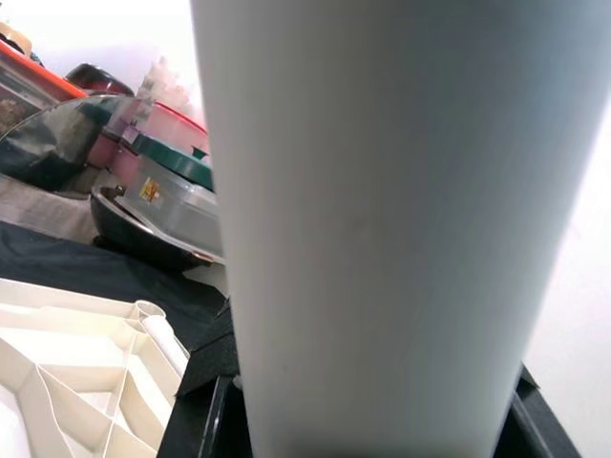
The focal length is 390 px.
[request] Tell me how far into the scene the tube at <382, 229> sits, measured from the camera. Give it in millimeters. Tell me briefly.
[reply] Approximately 48 mm.
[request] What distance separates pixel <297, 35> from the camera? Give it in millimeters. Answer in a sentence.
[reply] The camera is 44 mm from pixel <297, 35>.
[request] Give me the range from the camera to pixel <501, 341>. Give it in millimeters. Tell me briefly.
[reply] Looks like 55 mm.
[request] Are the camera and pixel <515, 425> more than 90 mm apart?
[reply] No.
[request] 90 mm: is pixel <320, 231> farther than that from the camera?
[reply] No.
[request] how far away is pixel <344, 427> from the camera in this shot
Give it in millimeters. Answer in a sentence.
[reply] Pixel <344, 427> sits about 59 mm away.
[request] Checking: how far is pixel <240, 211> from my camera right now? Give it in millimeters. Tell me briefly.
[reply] About 54 mm from the camera.
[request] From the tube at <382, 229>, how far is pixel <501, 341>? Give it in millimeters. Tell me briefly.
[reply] approx 26 mm
